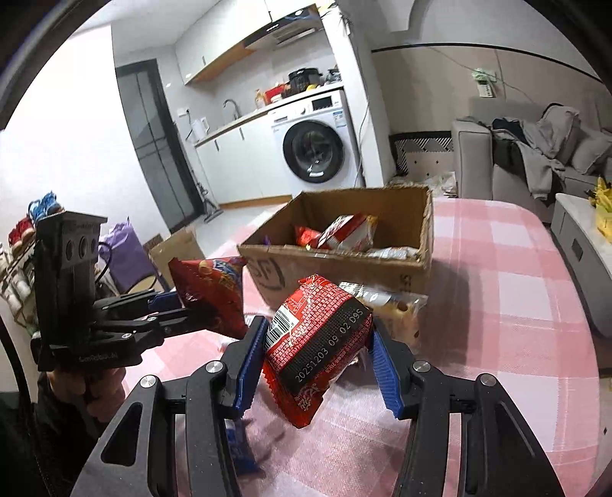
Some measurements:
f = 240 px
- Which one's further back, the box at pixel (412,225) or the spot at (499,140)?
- The more distant is the spot at (499,140).
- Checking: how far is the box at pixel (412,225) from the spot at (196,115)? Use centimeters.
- 315.6 centimeters or so.
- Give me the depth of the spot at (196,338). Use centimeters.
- About 33.6 centimeters.
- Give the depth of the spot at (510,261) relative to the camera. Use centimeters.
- Somewhere near 29.0 centimeters.
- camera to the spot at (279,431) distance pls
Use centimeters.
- Depth: 19.4 centimeters.
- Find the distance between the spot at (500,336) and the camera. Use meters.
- About 0.207 meters from the camera.
